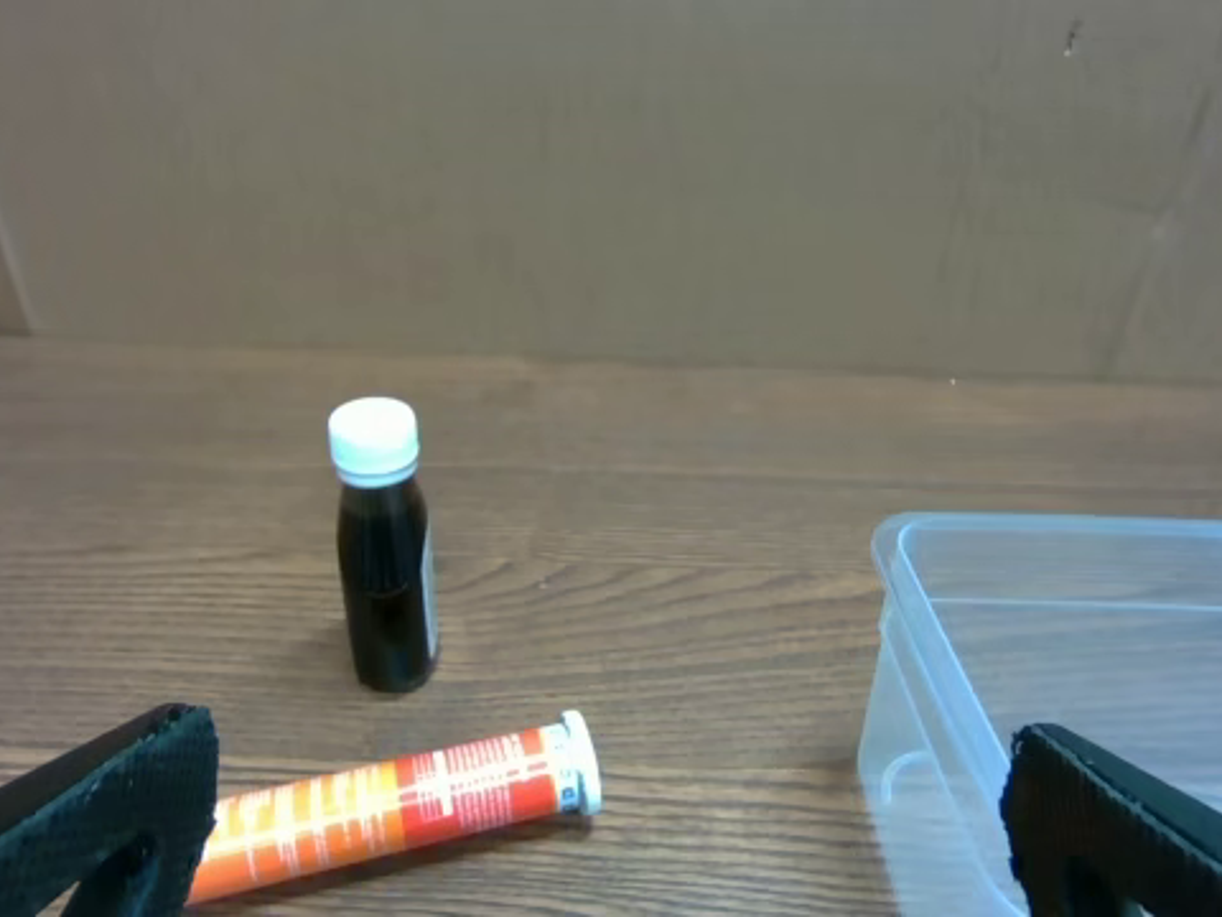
If this photo were printed as a transparency, would the white cap at column 370, row 421 appear on the right or left when viewed face-down? -> Right
If this photo were flipped upside down, would the orange tube appear above the bottle at column 383, row 536? -> Yes
